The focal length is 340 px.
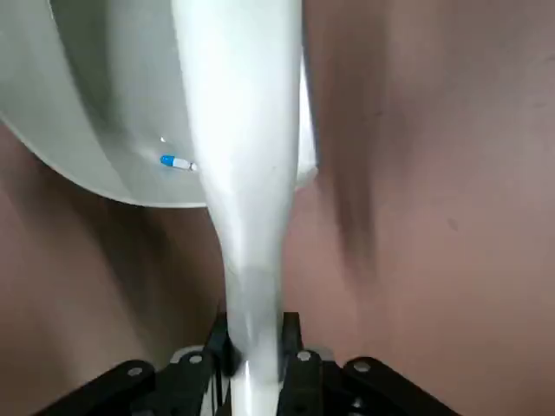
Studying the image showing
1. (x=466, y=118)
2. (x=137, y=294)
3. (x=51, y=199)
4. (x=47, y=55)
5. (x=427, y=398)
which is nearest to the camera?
(x=427, y=398)

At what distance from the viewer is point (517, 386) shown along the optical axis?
0.30m

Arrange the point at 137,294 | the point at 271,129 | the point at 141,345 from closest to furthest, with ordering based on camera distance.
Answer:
the point at 271,129 → the point at 137,294 → the point at 141,345

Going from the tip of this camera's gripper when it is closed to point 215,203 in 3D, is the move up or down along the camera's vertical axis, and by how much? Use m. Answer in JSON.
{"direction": "up", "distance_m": 0.057}

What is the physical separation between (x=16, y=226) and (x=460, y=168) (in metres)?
0.35

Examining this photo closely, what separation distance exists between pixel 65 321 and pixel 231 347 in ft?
0.84

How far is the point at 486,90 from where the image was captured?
219 mm

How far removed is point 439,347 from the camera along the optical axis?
294 millimetres

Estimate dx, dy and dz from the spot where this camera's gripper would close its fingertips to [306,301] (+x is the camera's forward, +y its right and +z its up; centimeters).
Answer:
(13.0, 3.2, -2.3)

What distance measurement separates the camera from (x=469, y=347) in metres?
0.29

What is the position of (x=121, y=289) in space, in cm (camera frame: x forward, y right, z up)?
(29.2, -13.7, -7.0)

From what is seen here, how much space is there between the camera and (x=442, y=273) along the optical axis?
10.55 inches

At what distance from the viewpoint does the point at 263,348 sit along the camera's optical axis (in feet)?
0.42

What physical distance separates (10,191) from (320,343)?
0.939 ft

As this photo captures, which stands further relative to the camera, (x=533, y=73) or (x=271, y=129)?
(x=533, y=73)

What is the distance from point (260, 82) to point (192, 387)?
9.0cm

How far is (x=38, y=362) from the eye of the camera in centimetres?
32.9

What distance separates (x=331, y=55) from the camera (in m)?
0.22

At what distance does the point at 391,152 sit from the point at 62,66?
221mm

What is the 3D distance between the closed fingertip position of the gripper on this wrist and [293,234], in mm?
115

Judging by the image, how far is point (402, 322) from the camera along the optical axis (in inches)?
11.28

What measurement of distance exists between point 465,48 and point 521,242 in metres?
0.15

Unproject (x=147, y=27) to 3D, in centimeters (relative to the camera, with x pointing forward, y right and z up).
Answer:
(21.2, -8.3, 11.6)

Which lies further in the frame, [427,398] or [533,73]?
[533,73]

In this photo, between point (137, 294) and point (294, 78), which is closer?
point (294, 78)

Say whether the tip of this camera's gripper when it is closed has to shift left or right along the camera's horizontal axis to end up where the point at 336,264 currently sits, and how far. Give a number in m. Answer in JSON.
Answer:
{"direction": "right", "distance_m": 0.055}

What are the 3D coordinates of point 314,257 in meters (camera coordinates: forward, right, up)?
(0.270, 0.029, -0.039)
